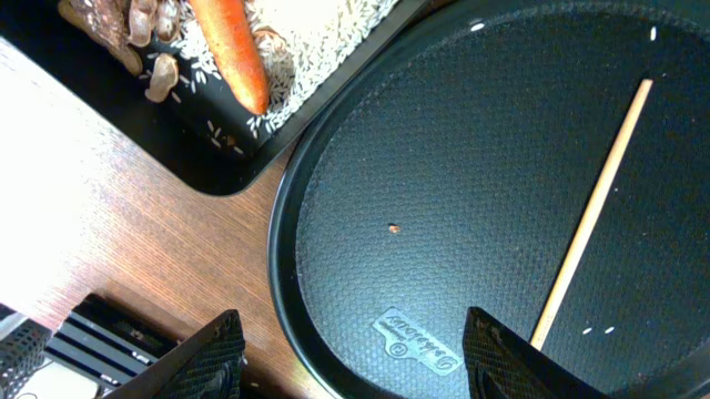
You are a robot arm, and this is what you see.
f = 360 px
As for the point at (x=638, y=163) and the carrot located at (x=227, y=50), the farther away is the point at (x=638, y=163).
The vector from the carrot located at (x=227, y=50) to the shallow black tray located at (x=211, y=166) has a length of 7.1 centimeters.
In camera coordinates, the shallow black tray located at (x=211, y=166) has a depth of 21.9 centimeters.
